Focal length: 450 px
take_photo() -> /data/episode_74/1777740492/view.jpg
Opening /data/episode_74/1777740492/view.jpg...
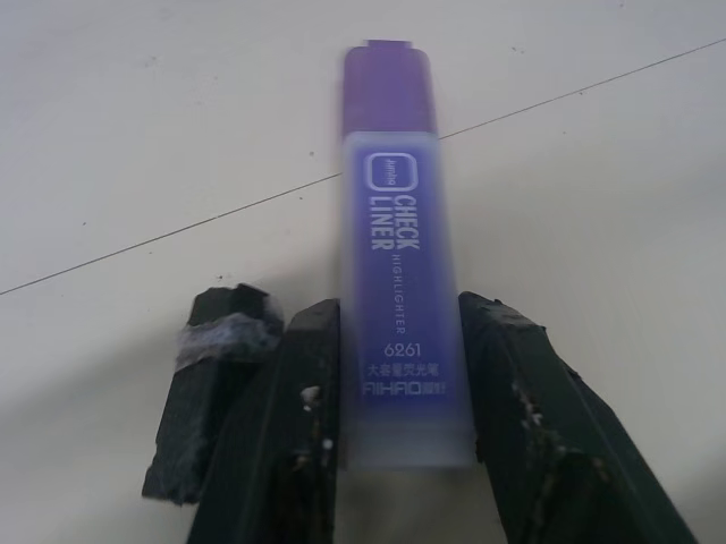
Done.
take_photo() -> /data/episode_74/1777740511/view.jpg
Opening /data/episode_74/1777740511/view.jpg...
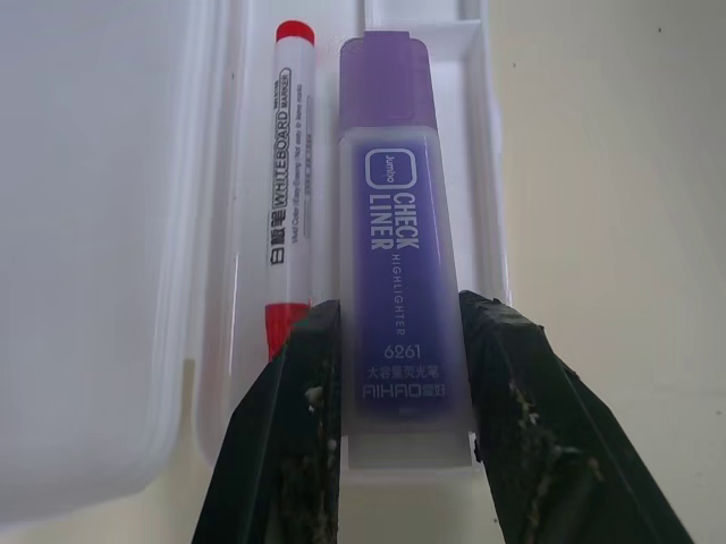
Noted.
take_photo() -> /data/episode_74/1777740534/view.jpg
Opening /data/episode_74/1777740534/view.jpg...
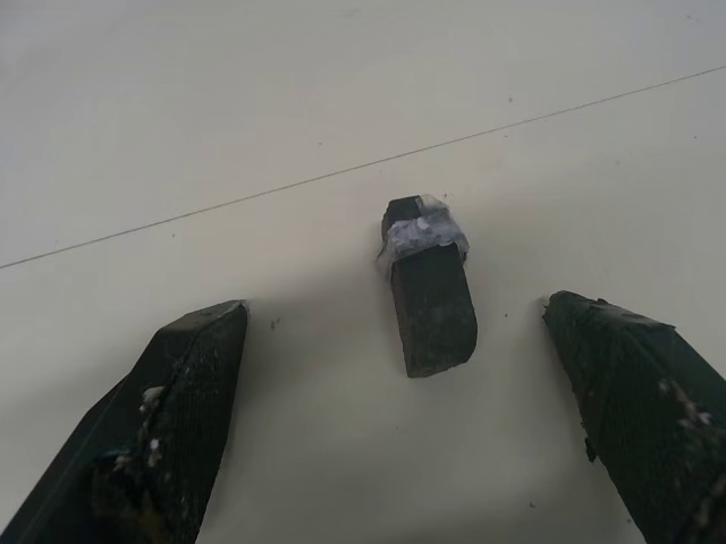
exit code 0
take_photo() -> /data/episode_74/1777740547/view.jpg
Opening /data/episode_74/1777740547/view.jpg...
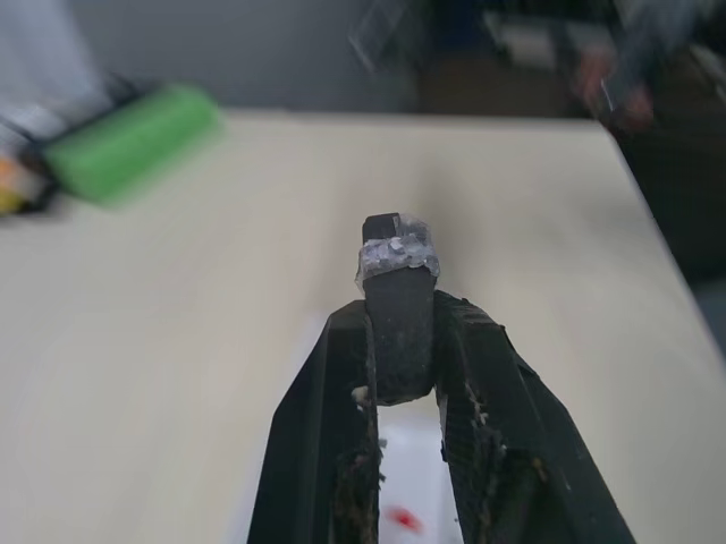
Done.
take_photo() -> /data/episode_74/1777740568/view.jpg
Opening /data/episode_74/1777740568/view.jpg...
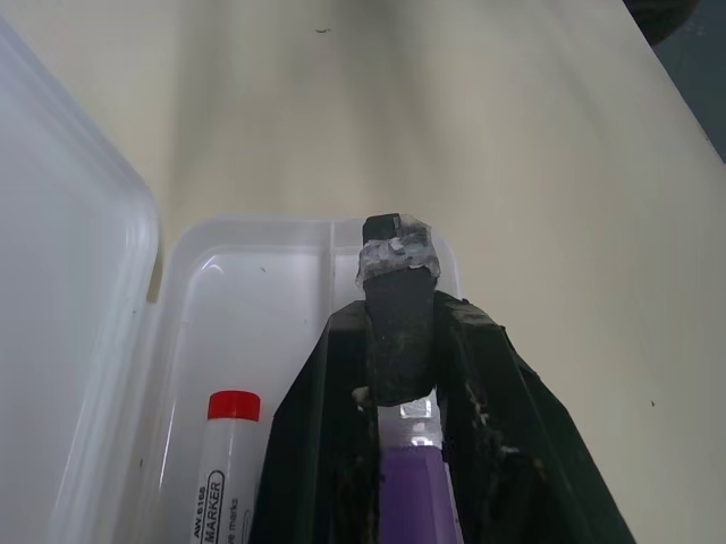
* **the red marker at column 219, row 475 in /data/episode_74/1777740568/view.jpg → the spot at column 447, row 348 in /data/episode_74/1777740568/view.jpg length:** 6.6 cm
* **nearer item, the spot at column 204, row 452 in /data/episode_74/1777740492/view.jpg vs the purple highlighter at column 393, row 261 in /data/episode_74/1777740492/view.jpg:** the spot at column 204, row 452 in /data/episode_74/1777740492/view.jpg
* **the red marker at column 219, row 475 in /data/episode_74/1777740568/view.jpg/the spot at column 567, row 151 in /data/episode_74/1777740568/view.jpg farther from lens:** the spot at column 567, row 151 in /data/episode_74/1777740568/view.jpg
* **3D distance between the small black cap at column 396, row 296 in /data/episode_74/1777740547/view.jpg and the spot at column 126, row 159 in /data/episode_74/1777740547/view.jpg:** 50.3 cm
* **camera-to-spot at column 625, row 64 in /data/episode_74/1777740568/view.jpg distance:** 21.6 cm
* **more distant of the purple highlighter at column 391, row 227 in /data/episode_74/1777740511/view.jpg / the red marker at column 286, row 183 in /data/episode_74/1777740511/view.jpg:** the red marker
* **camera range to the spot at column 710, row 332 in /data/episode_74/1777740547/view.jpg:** 31.2 cm
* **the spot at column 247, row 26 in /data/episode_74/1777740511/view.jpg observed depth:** 15.6 cm
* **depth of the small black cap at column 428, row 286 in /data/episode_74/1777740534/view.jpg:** 9.1 cm
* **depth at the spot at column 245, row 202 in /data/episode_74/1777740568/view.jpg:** 15.9 cm
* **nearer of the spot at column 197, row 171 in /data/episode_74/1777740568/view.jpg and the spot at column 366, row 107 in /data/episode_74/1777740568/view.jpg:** the spot at column 197, row 171 in /data/episode_74/1777740568/view.jpg
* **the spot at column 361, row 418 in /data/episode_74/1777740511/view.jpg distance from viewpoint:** 7.8 cm
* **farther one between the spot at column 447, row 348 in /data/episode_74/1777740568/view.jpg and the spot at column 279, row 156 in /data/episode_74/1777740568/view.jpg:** the spot at column 279, row 156 in /data/episode_74/1777740568/view.jpg
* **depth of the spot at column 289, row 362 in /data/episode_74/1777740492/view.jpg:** 6.9 cm
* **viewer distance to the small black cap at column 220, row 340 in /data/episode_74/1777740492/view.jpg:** 8.2 cm
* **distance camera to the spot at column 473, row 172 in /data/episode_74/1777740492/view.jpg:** 12.5 cm
